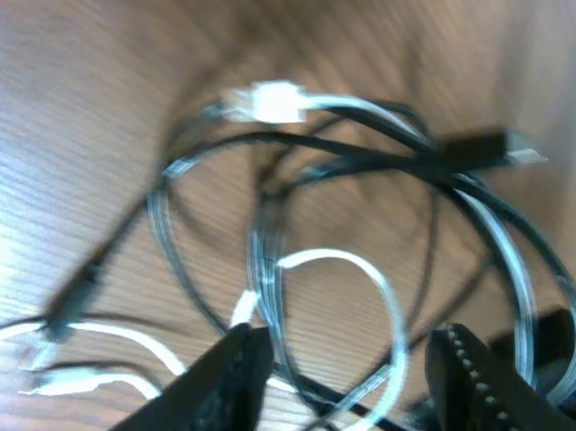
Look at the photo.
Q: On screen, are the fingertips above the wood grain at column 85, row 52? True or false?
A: False
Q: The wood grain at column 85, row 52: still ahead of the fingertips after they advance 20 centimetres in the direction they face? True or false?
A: False
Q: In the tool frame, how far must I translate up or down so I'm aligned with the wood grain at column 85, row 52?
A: Up: 5.4 centimetres
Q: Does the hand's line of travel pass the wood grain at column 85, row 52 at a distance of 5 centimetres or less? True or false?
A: False
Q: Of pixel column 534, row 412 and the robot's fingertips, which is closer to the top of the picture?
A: The robot's fingertips
